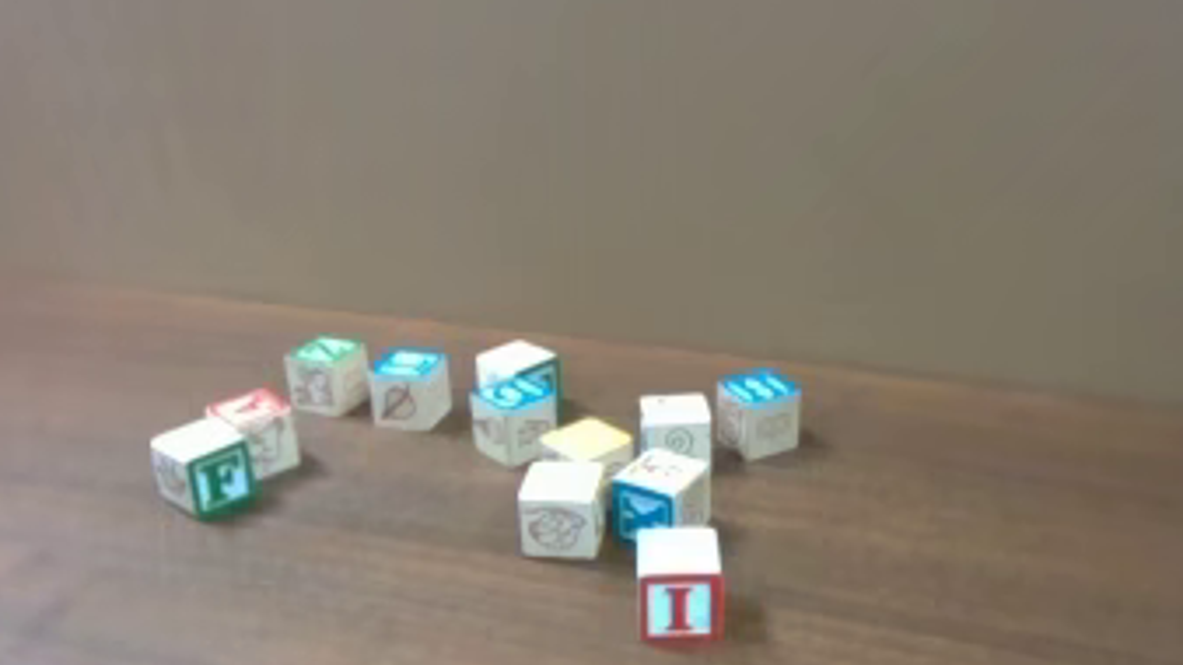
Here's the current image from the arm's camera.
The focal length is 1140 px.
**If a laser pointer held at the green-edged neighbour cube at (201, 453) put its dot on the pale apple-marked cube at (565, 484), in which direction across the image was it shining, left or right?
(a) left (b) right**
b

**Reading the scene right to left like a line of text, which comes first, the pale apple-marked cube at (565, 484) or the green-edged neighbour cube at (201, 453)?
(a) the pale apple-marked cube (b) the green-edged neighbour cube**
a

